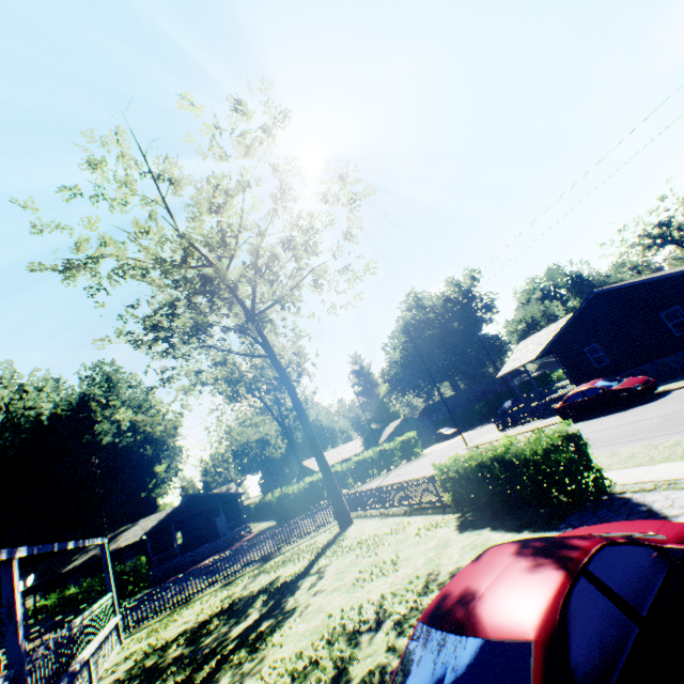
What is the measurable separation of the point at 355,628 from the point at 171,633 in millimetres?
10461

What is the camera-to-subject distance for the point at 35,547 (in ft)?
29.6

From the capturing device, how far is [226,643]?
9.62 m

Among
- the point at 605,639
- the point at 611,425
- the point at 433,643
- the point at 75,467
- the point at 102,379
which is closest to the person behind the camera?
the point at 605,639

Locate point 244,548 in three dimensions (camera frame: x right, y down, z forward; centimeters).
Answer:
(-552, 1167, 1930)

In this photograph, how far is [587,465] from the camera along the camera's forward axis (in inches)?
327

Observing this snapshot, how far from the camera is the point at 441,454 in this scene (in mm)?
33250

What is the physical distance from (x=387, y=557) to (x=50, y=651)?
9.20 meters

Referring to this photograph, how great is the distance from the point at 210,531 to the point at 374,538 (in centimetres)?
3727

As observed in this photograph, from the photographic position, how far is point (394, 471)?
3744cm

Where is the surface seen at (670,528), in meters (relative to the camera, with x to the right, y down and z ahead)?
(3.85, 2.18, 4.00)

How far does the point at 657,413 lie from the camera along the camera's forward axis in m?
13.7

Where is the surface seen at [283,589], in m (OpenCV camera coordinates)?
(-2.10, 8.94, 12.35)

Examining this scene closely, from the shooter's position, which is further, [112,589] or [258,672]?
[112,589]

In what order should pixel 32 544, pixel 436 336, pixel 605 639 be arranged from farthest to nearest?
pixel 436 336 → pixel 32 544 → pixel 605 639

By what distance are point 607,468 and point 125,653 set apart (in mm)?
18274

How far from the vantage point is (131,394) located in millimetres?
59625

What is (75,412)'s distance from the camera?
56.3m

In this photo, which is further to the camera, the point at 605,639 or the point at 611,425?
the point at 611,425

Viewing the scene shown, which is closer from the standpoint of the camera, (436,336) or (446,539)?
(446,539)

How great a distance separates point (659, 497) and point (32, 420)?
2521 inches

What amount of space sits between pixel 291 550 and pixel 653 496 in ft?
56.0

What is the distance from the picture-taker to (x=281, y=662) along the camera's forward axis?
7.18m
